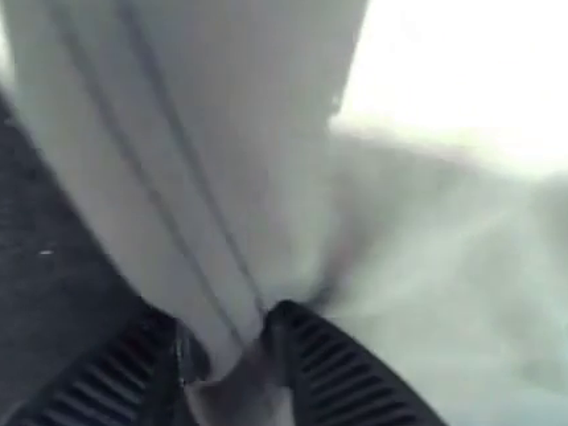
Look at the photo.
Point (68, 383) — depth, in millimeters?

I'd say 94 millimeters.

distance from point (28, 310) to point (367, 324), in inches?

3.0 inches

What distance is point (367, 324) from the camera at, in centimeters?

14.1 centimeters from the camera.

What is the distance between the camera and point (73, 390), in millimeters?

It's roughly 93 millimeters from the lens.

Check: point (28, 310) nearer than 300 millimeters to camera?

yes

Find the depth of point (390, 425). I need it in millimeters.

90 millimeters.

